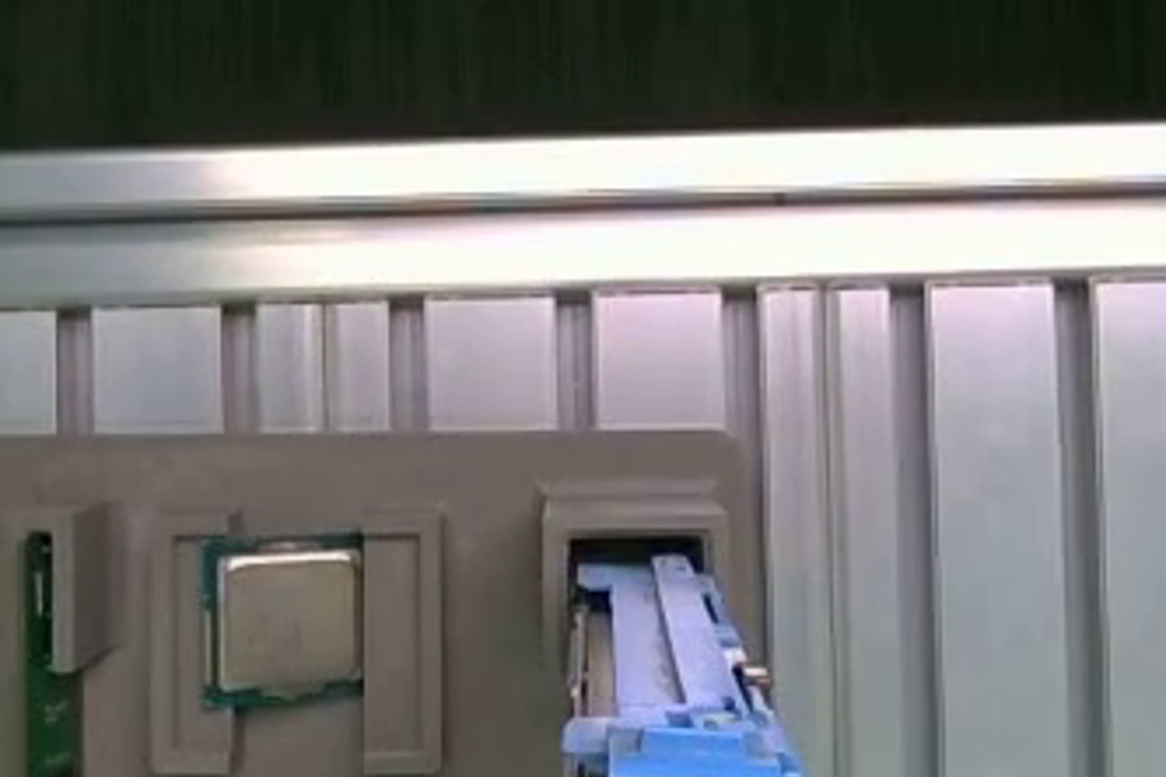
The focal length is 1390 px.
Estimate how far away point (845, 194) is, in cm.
33.1
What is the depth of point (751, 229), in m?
0.330
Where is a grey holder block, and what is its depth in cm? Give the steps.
Pixel: (404, 628)
Edge pixels: (402, 512), (402, 775)
Size in the image = 775 - 512 = 263 px
Real size ≈ 5.9 cm
Distance = focal length · real size / size in the image = 1390 · 5.9 / 263 = 31.2 cm
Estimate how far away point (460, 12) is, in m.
1.146
